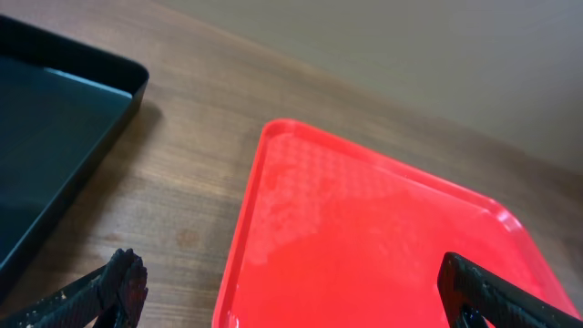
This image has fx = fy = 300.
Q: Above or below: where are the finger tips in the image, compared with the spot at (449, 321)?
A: Above.
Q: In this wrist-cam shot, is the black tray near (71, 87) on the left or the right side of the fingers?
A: Left.
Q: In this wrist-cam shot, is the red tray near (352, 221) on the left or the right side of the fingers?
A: Right.
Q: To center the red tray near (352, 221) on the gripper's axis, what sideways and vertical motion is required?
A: Right 6.7 centimetres / down 12.6 centimetres.
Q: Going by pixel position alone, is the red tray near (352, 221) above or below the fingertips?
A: Above.
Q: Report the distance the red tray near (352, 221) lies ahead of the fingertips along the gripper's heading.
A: Approx. 19.2 centimetres.
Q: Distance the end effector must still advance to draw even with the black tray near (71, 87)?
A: Approx. 23.0 centimetres.
